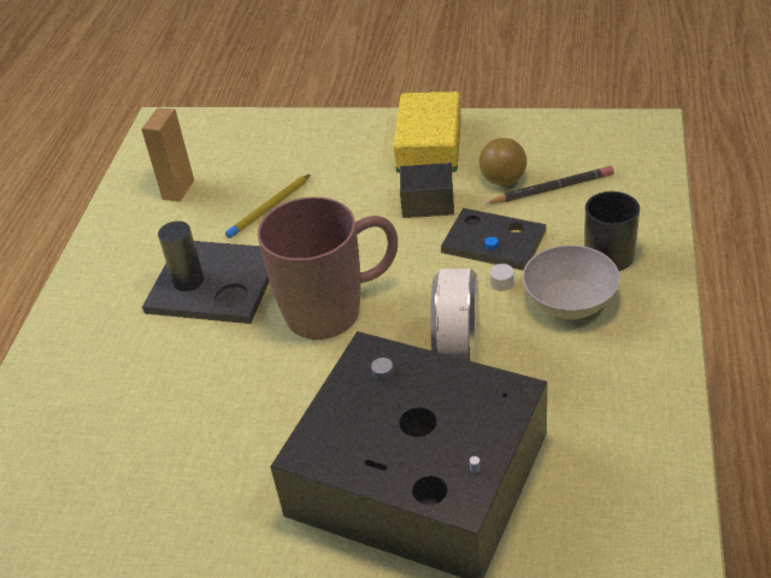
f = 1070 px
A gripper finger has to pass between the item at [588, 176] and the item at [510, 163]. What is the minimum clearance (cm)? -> 0.9
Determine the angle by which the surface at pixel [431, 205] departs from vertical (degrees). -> 0
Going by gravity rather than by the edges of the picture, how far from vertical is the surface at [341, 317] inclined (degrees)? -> 8
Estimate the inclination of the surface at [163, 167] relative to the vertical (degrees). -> 0
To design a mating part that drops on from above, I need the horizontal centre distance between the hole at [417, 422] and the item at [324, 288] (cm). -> 20.7
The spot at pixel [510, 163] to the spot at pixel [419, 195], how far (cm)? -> 9.5
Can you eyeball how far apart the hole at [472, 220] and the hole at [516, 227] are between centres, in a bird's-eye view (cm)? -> 4.3
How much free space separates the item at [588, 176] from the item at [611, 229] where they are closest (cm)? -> 8.5
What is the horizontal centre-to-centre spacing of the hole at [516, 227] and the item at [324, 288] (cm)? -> 20.4
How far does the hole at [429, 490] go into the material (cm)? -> 2.4
